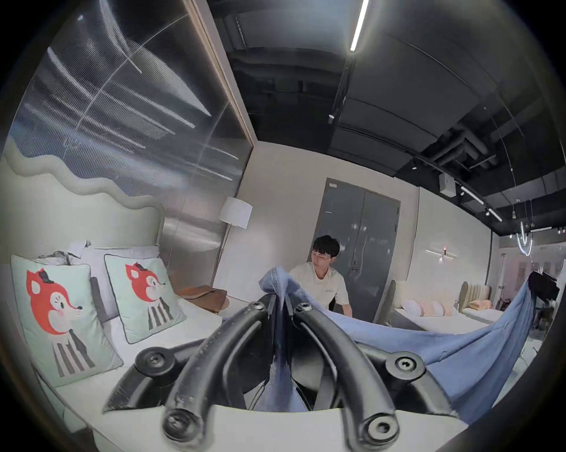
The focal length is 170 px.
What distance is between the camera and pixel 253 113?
114.35 inches

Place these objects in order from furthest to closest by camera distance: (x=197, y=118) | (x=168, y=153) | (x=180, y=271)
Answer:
(x=180, y=271) > (x=197, y=118) > (x=168, y=153)

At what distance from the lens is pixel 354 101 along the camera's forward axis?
4.732 feet

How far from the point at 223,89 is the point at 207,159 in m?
0.86

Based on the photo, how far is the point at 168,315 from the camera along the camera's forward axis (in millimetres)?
654

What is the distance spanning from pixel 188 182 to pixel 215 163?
510 millimetres

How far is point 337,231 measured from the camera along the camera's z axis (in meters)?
2.57

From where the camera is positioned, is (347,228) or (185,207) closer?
(185,207)

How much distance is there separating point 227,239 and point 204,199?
94.2 cm

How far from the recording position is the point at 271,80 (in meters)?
2.21

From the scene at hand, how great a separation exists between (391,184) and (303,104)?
2.27 meters

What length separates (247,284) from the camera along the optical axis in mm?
2487

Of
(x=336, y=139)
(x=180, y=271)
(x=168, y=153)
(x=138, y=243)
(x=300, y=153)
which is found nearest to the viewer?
(x=138, y=243)

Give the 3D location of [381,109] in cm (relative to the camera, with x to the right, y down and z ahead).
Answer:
(110.6, -132.0, 137.4)

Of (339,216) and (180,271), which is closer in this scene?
(180,271)

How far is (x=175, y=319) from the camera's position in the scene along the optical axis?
69.4cm

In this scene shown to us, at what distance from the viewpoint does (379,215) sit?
2.56 metres

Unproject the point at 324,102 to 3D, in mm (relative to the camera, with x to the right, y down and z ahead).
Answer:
(752, -2272, 2485)

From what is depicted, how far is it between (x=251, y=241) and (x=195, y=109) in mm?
1963

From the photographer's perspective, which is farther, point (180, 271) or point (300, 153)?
point (300, 153)

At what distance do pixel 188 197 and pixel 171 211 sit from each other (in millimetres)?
278

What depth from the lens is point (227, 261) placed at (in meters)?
2.54

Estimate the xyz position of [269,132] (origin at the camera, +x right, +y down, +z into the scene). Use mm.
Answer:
(-256, -1759, 2841)
